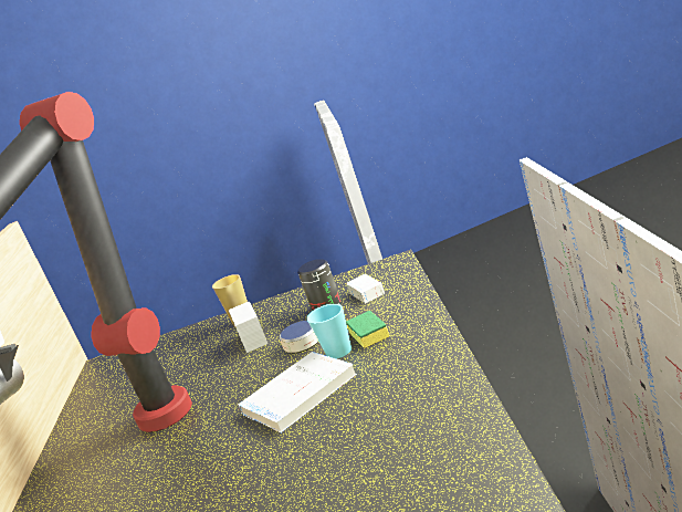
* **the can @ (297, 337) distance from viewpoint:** 1.55 m
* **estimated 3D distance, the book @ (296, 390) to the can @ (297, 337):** 0.20 m
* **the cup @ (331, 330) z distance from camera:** 1.45 m
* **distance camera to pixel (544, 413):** 2.64 m
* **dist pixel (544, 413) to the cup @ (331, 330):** 1.46 m
